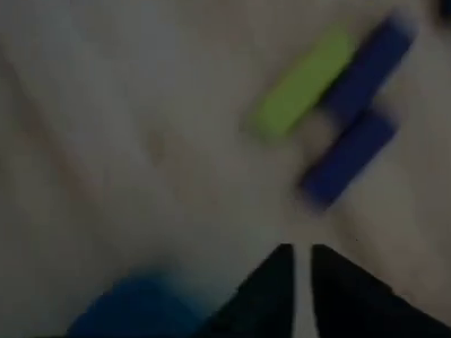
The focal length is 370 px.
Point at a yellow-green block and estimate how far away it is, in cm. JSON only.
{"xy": [298, 84], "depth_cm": 21.8}
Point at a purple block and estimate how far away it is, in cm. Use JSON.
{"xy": [348, 157], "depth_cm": 22.7}
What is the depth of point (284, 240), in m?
0.24
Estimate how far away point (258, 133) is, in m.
0.23
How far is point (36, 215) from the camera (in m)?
0.21
